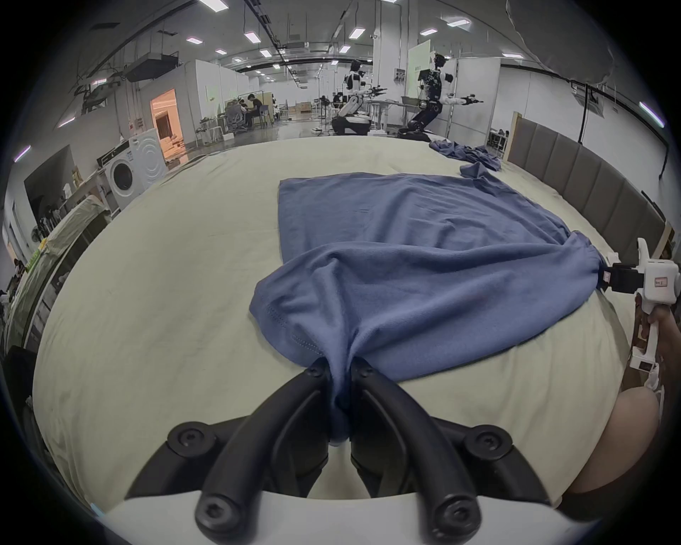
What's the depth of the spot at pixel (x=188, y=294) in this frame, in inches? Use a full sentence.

The camera is separated from the spot at pixel (x=188, y=294) by 6.5 inches.

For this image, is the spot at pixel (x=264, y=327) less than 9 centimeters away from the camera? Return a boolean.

False

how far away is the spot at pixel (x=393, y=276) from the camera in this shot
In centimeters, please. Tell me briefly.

The spot at pixel (x=393, y=276) sits 16.5 centimeters from the camera.

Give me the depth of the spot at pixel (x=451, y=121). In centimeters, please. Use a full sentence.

The spot at pixel (x=451, y=121) is at a depth of 243.0 centimeters.

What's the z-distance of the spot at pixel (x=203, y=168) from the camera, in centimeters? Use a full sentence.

Relative to the camera, the spot at pixel (x=203, y=168) sits at a depth of 52.2 centimeters.

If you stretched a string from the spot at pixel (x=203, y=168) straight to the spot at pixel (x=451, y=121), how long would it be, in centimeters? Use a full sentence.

Measured in 3D, the distance from the spot at pixel (x=203, y=168) to the spot at pixel (x=451, y=121) is 375.4 centimeters.

